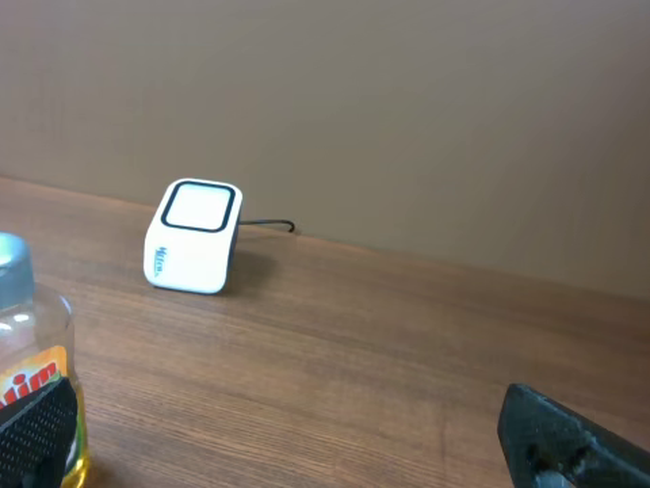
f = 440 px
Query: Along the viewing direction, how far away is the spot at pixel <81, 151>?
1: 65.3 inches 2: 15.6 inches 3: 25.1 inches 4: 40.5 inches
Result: 3
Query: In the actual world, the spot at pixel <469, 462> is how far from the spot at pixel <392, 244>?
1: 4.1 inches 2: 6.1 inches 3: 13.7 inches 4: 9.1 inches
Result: 3
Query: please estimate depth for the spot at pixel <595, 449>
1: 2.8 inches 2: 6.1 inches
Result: 1
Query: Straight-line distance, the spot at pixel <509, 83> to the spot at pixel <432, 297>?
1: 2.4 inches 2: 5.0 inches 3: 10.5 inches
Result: 3
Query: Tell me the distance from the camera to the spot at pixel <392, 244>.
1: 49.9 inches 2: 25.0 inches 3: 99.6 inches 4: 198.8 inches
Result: 2
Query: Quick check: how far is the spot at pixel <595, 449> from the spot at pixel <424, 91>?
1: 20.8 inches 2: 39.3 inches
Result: 1
